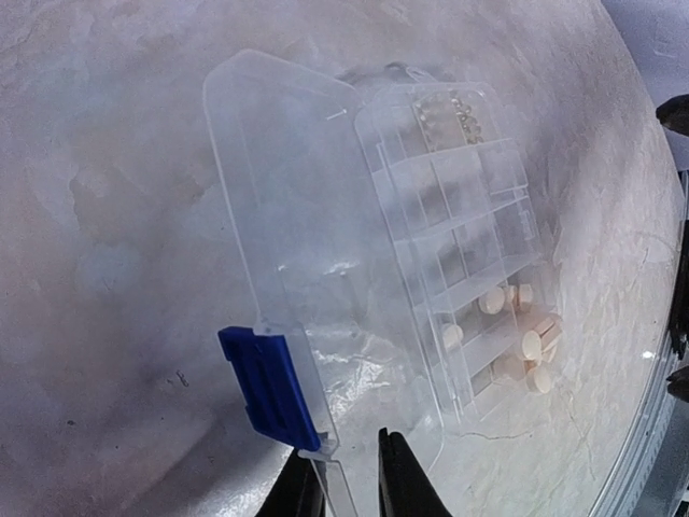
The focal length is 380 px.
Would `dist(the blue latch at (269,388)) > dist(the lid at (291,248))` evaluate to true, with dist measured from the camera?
no
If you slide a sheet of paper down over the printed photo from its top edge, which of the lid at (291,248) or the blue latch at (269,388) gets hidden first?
the lid
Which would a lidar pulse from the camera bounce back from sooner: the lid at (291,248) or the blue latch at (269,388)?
the blue latch
